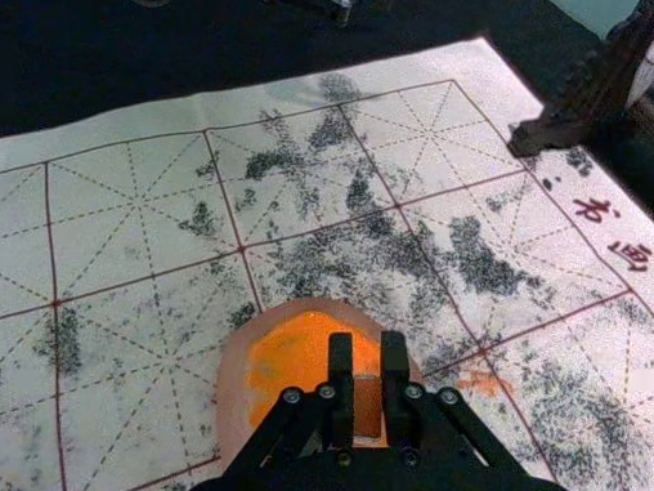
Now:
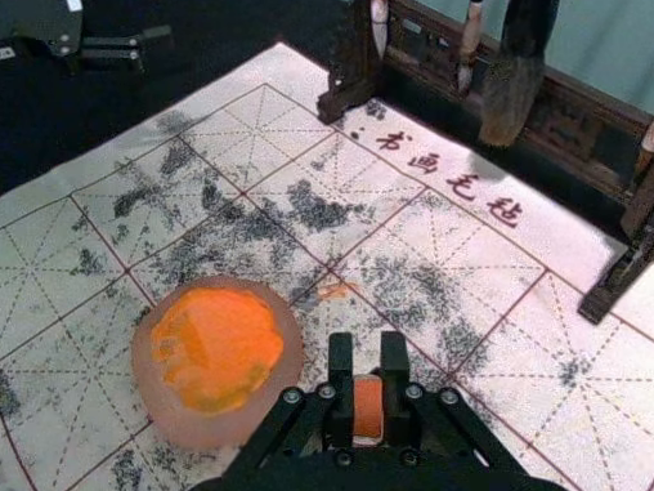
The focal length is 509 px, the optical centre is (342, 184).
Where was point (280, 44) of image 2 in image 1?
[481, 39]
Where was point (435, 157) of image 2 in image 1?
[646, 253]
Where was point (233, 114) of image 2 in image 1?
[408, 103]
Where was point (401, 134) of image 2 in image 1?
[606, 205]
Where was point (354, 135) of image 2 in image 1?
[547, 184]
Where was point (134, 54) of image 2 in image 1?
[346, 2]
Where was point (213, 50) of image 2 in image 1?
[402, 21]
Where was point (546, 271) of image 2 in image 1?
out of view
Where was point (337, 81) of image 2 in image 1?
[553, 113]
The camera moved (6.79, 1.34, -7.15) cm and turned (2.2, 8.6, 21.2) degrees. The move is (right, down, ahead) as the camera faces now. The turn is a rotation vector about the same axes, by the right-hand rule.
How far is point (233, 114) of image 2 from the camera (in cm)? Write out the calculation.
Same point in image 1: (408, 103)
Lens distortion: small
With the camera's turn undone = (408, 103) rotated by (-2.2, -8.6, -21.2) degrees = (303, 119)
Parallax in x = 303 - 233 = 70 px
Pixels from centre = 303 - 342 = -39 px
Depth = (focal length * move right - pixels from centre * move ahead) / parallax = (509 * 6.79 - (-39) * (-7.15)) / 70 = (3456.11 - 278.85) / 70 = 3177.26 / 70 = 45.4 cm
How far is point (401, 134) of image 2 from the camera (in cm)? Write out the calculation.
Same point in image 1: (606, 205)
Lens distortion: small
With the camera's turn undone = (606, 205) rotated by (-2.2, -8.6, -21.2) degrees = (511, 145)
Parallax in x = 511 - 401 = 110 px
Pixels from centre = 511 - 342 = 169 px
Depth = (focal length * move right - pixels from centre * move ahead) / parallax = (509 * 6.79 - 169 * (-7.15)) / 110 = (3456.11 - (-1208.35)) / 110 = 4664.46 / 110 = 42.4 cm
